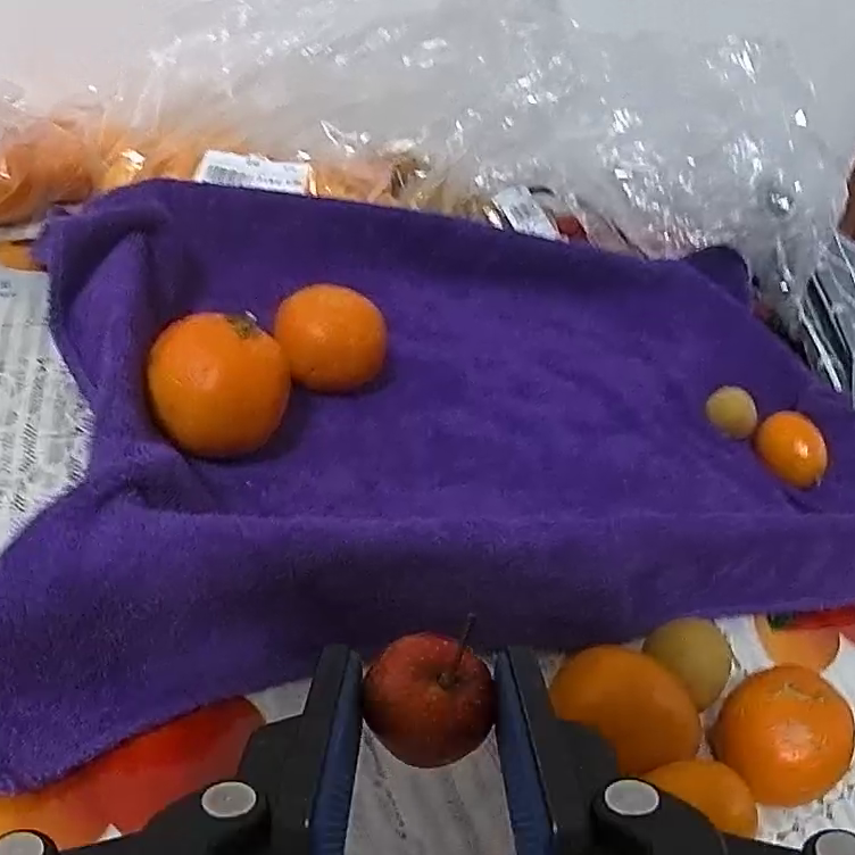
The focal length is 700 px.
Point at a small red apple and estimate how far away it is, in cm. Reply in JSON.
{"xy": [430, 698], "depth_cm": 10.7}
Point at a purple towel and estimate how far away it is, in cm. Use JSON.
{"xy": [495, 474], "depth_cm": 23.6}
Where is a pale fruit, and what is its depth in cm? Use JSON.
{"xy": [688, 655], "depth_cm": 17.2}
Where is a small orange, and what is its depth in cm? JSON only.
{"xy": [790, 446], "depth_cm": 28.4}
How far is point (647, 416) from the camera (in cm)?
29.8
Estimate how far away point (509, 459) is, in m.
0.245
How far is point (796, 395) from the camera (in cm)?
32.7
